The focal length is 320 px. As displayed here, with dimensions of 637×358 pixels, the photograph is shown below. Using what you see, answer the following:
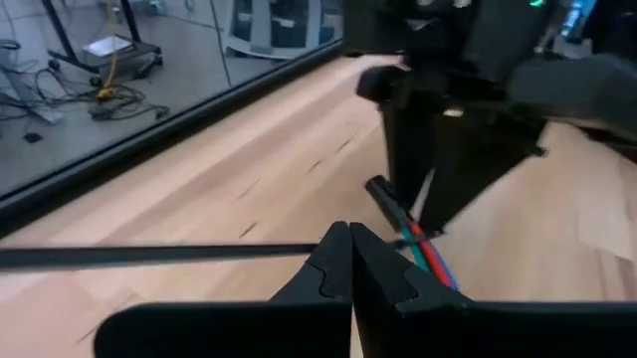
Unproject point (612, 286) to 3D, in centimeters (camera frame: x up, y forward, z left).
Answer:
(-6.7, 20.2, -18.5)

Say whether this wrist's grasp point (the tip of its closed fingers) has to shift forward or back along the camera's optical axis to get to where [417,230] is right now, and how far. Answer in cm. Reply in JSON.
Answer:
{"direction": "forward", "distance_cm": 8.8}

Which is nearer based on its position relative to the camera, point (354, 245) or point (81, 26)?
point (354, 245)

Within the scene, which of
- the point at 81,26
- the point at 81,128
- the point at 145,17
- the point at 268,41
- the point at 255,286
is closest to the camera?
the point at 255,286

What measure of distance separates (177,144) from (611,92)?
0.994ft

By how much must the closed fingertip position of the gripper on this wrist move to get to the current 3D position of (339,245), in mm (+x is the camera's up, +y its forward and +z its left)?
(3, -25, 5)

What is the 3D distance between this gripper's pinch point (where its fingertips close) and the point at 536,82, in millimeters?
103

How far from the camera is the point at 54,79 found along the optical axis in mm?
2117

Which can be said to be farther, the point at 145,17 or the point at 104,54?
the point at 145,17

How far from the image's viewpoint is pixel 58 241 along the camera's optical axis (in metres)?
0.211

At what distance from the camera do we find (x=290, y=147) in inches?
12.06

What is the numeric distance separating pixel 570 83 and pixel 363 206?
155 millimetres

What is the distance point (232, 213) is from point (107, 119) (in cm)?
207.6

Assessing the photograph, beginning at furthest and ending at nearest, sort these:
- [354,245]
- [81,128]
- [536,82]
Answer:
[81,128] > [536,82] > [354,245]

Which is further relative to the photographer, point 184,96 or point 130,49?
point 130,49

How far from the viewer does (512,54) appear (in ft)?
0.510

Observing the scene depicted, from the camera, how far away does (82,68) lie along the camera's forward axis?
7.288 ft

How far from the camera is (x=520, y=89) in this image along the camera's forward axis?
5.53 inches

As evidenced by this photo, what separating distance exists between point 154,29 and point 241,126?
11.641ft

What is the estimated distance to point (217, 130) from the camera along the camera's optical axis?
323 millimetres

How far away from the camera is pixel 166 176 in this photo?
26.6 cm

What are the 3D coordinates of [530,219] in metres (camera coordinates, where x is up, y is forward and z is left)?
(-0.029, 0.246, -0.161)

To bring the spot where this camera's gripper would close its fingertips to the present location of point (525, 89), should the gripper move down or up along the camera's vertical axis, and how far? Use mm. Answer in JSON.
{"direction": "up", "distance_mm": 59}

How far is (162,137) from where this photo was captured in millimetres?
290

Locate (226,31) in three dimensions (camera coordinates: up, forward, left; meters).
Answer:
(0.720, 1.528, 0.451)

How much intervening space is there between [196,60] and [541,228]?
287.8cm

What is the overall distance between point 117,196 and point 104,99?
226.4 cm
